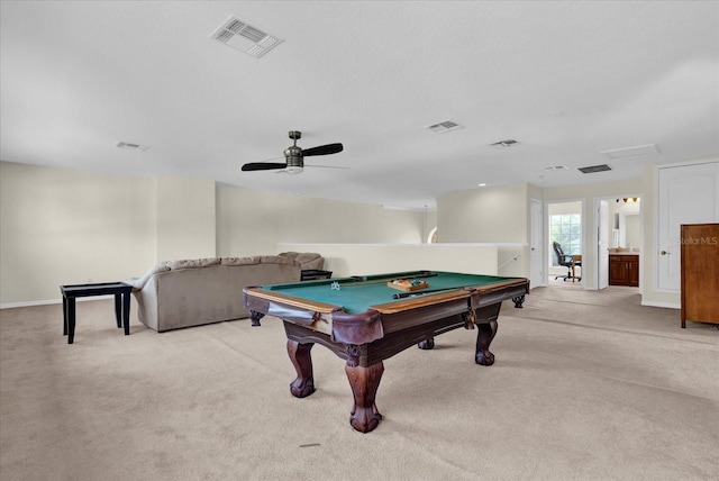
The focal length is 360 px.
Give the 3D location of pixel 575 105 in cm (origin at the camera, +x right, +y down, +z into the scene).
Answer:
(202, -126, 335)

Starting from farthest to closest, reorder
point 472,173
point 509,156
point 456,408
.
point 472,173, point 509,156, point 456,408

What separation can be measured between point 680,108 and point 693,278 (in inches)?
83.6

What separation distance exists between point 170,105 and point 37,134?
2.23 m

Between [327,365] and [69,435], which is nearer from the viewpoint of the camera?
[69,435]

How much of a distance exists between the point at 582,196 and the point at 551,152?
3.44m

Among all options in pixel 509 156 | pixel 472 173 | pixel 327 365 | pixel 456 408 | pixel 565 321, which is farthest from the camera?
pixel 472 173

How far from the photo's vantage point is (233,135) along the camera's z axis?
4355mm

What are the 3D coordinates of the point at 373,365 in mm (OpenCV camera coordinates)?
(75, 672, 1928)

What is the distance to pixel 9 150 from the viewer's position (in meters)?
4.98

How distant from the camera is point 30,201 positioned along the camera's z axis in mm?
5844

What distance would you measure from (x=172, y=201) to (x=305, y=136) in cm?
375

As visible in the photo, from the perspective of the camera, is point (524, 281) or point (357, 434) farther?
point (524, 281)

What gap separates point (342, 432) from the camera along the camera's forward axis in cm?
195

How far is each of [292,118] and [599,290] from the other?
7.26 meters

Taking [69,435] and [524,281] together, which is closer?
[69,435]

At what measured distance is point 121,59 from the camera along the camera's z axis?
8.44 feet

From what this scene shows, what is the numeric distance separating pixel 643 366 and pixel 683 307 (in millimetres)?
2122

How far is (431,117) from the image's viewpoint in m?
3.76

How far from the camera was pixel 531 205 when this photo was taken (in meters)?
7.88

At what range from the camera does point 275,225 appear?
8.91 m

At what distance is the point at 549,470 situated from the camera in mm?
1616

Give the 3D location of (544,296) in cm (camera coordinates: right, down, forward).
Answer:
(345, 104, 670)
